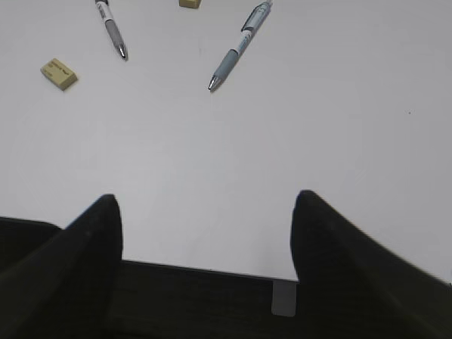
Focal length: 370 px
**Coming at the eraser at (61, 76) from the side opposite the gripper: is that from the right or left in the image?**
left

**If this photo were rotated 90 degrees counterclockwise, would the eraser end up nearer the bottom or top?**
bottom

